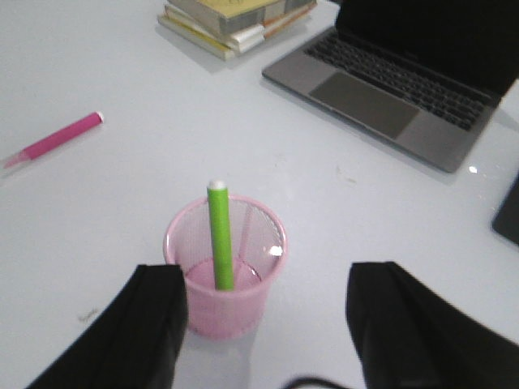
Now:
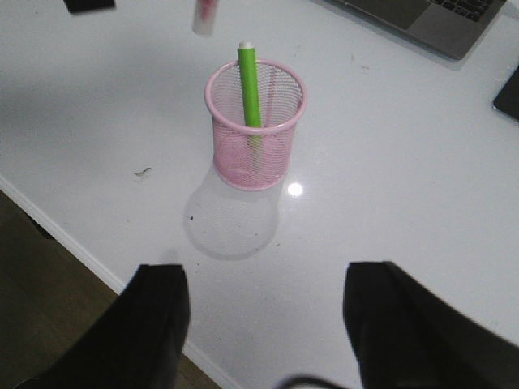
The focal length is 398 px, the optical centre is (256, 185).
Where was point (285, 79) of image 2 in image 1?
[262, 218]
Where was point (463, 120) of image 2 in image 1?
[462, 247]
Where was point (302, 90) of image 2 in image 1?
[281, 238]
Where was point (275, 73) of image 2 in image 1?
[251, 211]
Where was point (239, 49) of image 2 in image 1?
[209, 190]
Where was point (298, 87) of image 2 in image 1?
[277, 230]
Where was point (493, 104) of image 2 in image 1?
[492, 226]
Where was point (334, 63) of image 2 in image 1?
[319, 175]
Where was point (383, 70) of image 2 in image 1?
[372, 185]
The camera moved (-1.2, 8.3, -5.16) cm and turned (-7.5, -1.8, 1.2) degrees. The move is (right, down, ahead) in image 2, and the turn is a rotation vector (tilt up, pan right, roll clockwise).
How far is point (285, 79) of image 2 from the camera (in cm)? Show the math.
Match in image 1: (262, 218)
Lens distortion: small
Corrected for the turn = (262, 218) rotated by (7.5, 1.8, -1.2) degrees = (275, 166)
Disparity in y = 166 − 79 = 87 px
Pixels from centre = 166 − 185 = -19 px
Depth = (focal length × move down − pixels from centre × move ahead) / disparity = (398 × 8.3 − (-19) × (-5.16)) / 87 = (3303.4 − 98.04) / 87 = 3205.36 / 87 = 36.8 cm
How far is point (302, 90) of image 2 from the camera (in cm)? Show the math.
Match in image 1: (281, 238)
Lens distortion: small
Corrected for the turn = (281, 238) rotated by (7.5, 1.8, -1.2) degrees = (294, 185)
Disparity in y = 185 − 90 = 95 px
Pixels from centre = 185 − 185 = 0 px
Depth = (focal length × move down − pixels from centre × move ahead) / disparity = (398 × 8.3 − 0 × (-5.16)) / 95 = (3303.4 − 0) / 95 = 3303.4 / 95 = 34.8 cm
